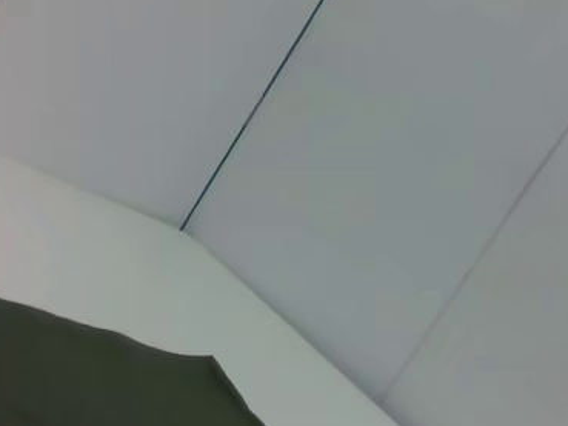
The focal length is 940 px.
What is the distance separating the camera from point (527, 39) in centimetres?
105.6

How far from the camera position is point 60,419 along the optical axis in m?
0.521

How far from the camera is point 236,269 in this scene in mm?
1197

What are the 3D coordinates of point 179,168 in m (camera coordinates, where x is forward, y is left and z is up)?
(1.209, 0.135, 0.057)

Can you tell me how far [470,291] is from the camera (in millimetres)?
1003

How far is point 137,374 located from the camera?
25.68 inches

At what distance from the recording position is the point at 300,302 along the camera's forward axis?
112.8 centimetres

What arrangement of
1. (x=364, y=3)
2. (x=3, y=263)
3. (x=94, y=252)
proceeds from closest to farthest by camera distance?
(x=3, y=263)
(x=94, y=252)
(x=364, y=3)

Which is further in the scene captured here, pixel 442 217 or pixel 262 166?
pixel 262 166

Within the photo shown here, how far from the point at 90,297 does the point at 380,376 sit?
401mm

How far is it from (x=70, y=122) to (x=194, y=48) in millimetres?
179

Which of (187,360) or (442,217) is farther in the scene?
(442,217)

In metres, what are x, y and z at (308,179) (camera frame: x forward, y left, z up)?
(1.174, -0.031, 0.042)

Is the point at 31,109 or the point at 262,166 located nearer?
the point at 31,109

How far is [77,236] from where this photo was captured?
0.912m

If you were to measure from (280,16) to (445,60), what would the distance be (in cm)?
22.6

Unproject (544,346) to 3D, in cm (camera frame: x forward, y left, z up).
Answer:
(93.7, -25.9, -13.4)

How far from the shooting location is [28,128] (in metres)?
1.035

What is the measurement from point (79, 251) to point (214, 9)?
0.401 metres

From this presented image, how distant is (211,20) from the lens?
3.732 feet

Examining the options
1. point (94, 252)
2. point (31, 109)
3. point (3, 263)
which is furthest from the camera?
point (31, 109)

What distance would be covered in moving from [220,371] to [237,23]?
55.1 centimetres

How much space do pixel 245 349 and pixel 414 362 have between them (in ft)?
0.721
